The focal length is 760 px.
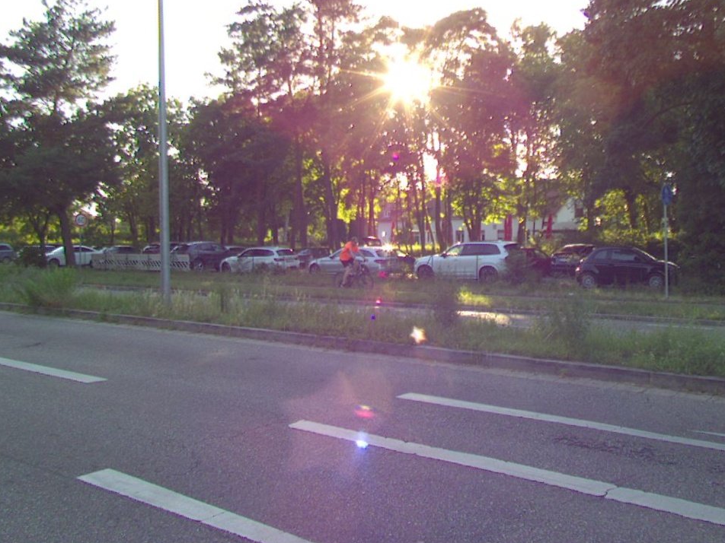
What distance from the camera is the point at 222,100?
56776 mm

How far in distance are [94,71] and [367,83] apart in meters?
18.1

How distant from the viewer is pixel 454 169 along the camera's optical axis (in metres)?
42.2

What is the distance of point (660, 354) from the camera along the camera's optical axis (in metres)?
8.05

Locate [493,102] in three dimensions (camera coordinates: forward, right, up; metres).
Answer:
(48.14, 8.39, 10.58)

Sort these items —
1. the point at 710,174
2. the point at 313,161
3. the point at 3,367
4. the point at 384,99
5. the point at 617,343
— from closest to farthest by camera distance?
the point at 617,343 < the point at 3,367 < the point at 710,174 < the point at 384,99 < the point at 313,161

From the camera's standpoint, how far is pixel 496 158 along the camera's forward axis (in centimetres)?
4380

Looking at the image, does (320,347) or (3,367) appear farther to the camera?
(320,347)

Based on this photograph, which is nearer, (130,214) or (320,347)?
(320,347)

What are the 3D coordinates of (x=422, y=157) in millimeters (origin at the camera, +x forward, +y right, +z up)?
(45810, 3615, 6717)

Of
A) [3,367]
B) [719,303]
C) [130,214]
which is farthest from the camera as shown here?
[130,214]

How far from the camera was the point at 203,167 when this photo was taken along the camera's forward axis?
5750 centimetres

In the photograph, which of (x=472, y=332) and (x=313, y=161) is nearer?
(x=472, y=332)

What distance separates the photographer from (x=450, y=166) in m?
45.7

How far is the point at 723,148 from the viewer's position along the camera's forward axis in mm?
19972

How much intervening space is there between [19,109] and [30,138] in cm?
153

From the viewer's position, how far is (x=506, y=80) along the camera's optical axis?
47.1 meters

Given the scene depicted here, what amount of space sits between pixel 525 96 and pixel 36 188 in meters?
27.7

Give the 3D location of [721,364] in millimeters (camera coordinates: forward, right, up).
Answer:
(7397, 3504, -884)

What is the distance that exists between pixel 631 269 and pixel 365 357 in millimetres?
18150

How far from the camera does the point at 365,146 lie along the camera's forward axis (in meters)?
44.7

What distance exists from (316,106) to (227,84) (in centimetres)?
1190

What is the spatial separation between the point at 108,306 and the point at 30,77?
97.6ft
